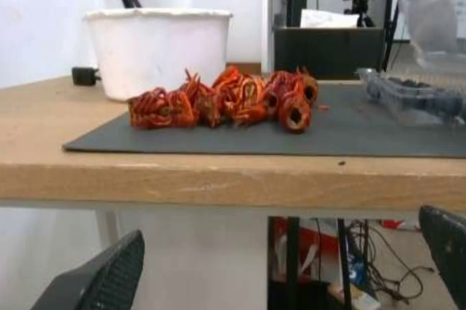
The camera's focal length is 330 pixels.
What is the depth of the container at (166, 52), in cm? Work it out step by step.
Actual size ≈ 18.9 cm
Endpoints: (96, 55), (225, 51)
Apparent size = √((225 − 96)² + (55 − 51)²) = 129 px
Depth = focal length × actual size ÷ apparent size = 330 × 18.9 ÷ 129 = 48.3 cm
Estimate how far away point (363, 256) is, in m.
1.522
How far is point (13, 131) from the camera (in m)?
0.353
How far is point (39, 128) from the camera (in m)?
0.364
